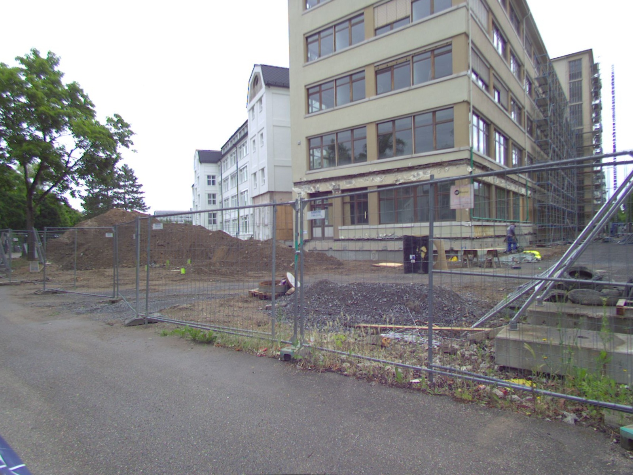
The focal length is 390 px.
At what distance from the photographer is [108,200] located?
75.8 metres

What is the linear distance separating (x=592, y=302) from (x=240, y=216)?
207 ft

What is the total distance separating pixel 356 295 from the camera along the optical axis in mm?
7767

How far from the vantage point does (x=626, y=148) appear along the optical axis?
9.68 feet

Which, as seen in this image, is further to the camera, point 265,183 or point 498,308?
point 265,183

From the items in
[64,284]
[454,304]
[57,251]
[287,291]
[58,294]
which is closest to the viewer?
[454,304]

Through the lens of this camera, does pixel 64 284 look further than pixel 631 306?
Yes

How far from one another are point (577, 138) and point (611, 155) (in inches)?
2933

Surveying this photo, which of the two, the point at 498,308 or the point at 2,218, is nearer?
the point at 498,308

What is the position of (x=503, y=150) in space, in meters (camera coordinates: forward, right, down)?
(31.73, 14.67, -6.67)

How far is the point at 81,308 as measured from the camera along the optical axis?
916 centimetres

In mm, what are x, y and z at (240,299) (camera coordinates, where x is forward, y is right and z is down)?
(9176, -1787, 1399)

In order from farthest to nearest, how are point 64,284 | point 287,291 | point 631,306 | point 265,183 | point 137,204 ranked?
point 137,204 > point 265,183 > point 64,284 > point 287,291 > point 631,306

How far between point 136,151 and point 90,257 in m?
6.66

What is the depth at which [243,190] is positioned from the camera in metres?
64.8

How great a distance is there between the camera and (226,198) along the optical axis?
251ft

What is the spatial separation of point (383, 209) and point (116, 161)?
1697 centimetres

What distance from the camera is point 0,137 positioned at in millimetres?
20797

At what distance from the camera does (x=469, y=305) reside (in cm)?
775

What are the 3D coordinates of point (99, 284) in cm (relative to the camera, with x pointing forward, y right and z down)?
(1373, -774, 163)

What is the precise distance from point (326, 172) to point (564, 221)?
85.4 ft

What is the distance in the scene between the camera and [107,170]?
21489 mm

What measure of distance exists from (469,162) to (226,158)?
2338 inches
